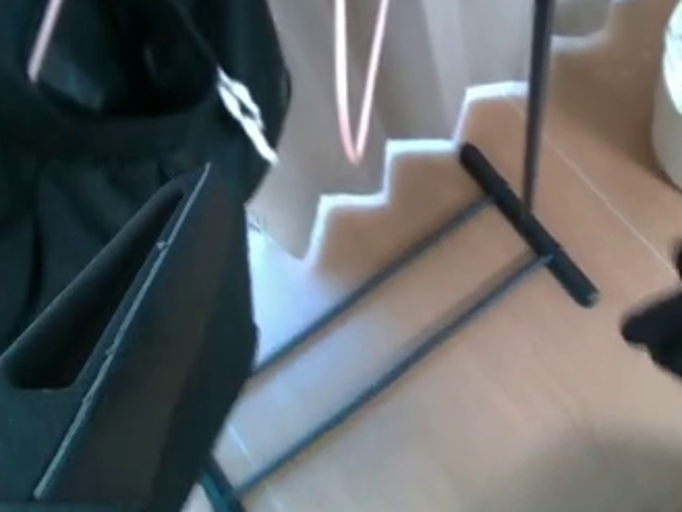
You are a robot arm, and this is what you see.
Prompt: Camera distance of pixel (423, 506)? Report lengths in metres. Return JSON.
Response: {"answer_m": 1.19}

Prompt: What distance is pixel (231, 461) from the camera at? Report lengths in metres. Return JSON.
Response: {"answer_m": 1.29}

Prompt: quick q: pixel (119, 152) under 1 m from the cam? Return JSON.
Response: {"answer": true}

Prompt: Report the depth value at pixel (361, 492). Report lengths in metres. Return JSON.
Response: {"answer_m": 1.22}

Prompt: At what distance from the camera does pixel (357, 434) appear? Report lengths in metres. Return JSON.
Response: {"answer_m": 1.25}

